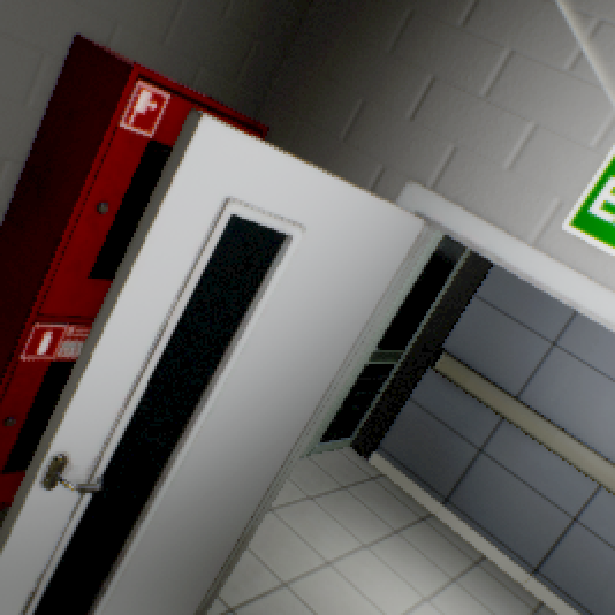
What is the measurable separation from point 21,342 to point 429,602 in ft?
11.0

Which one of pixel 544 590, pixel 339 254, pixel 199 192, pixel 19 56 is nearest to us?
pixel 199 192

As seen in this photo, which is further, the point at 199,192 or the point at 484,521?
the point at 484,521

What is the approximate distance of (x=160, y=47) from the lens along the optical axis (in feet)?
7.99

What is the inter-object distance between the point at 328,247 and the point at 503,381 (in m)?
3.71

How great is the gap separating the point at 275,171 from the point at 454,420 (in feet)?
13.7

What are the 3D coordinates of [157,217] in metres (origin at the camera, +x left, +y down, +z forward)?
(0.39, -0.23, 1.91)

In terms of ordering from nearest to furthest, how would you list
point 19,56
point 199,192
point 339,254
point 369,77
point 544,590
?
point 199,192, point 19,56, point 339,254, point 369,77, point 544,590

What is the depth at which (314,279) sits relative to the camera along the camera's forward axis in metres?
2.37

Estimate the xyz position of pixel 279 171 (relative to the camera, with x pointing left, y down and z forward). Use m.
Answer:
(0.08, -0.37, 2.07)

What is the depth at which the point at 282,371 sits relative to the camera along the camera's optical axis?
2496 millimetres

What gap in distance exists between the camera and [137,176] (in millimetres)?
2252

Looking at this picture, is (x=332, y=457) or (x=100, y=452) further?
(x=332, y=457)

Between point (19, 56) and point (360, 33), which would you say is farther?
point (360, 33)

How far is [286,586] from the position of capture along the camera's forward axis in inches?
154

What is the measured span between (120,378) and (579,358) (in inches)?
164

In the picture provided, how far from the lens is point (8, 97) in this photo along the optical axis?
6.91 feet

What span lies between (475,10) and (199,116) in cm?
119

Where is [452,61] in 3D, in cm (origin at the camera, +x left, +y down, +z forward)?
(-47, -82, 259)

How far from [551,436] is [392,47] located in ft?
11.8

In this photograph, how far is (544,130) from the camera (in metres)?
2.42

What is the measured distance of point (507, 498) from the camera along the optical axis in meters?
5.60

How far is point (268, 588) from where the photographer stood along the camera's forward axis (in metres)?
3.82
